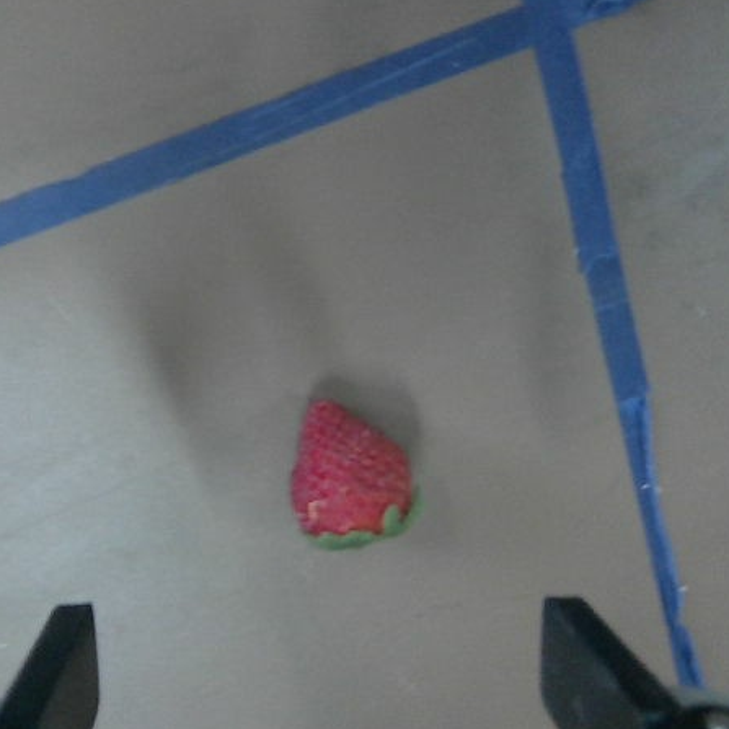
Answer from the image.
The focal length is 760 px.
What's the spacing between the jaw tips and the strawberry? -> 3 centimetres
